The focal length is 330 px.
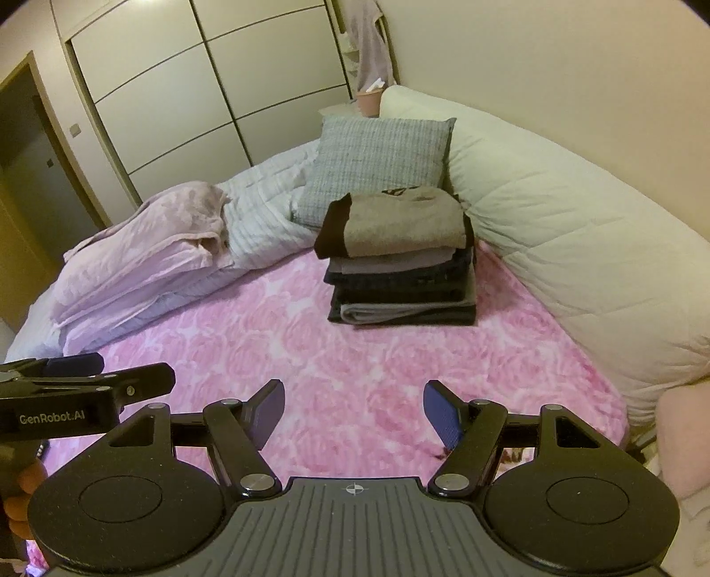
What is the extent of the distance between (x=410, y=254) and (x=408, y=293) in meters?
0.09

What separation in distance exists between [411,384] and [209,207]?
2.838 feet

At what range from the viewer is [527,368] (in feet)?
1.78

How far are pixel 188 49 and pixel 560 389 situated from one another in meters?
2.47

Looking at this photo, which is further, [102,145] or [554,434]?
[102,145]

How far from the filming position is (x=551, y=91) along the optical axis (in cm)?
54.8

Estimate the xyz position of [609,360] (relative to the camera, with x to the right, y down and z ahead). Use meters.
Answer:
(0.453, 0.091, 0.455)

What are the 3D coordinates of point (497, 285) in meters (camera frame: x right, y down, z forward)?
(0.324, -0.054, 0.702)

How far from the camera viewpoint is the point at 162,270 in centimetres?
82.9

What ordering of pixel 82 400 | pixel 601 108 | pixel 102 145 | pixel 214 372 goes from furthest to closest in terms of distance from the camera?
1. pixel 102 145
2. pixel 214 372
3. pixel 601 108
4. pixel 82 400

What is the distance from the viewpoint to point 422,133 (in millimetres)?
818

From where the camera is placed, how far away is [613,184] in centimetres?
45.9

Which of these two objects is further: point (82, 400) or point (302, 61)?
point (302, 61)

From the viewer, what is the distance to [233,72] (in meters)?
1.63

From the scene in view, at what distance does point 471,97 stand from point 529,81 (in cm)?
31.0

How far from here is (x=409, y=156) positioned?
81.5 centimetres

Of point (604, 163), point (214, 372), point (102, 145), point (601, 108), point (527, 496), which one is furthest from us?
point (102, 145)

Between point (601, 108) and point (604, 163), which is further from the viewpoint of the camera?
point (604, 163)

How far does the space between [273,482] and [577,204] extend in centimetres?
64.9

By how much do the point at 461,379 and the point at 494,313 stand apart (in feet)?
0.57

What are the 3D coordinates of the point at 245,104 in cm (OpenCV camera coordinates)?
(-71.6, -135.5, 180.4)

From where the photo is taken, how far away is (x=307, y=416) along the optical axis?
602mm

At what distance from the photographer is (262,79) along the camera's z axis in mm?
1727
